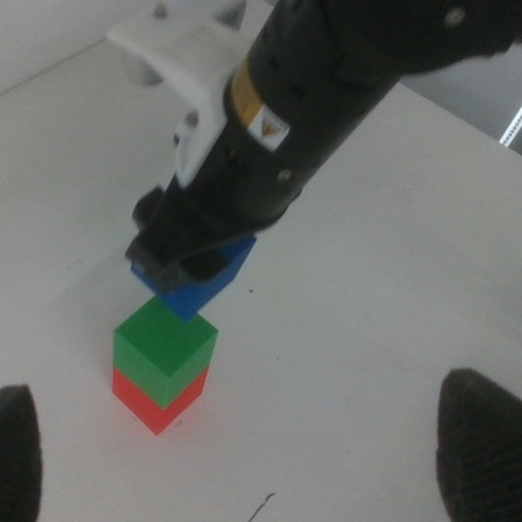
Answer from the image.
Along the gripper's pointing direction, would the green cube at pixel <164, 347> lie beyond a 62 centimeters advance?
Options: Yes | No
No
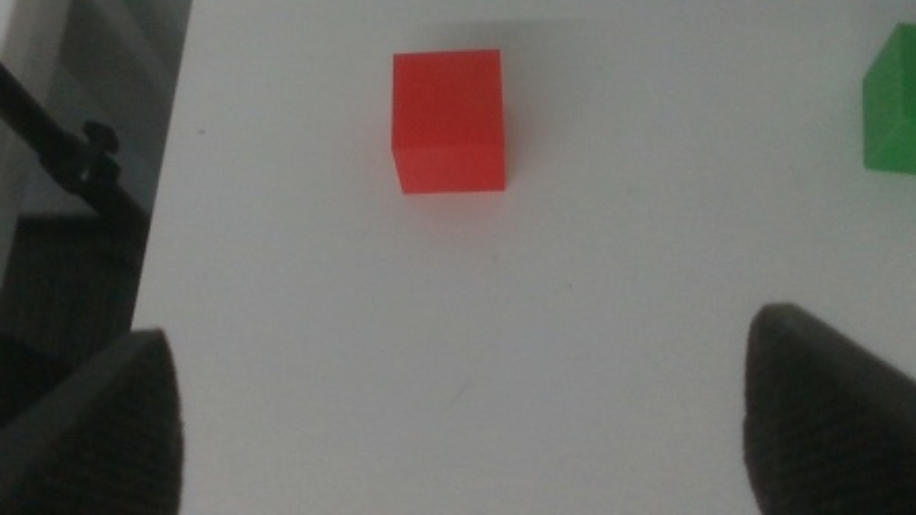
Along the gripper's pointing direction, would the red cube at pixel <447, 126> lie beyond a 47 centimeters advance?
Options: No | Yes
No
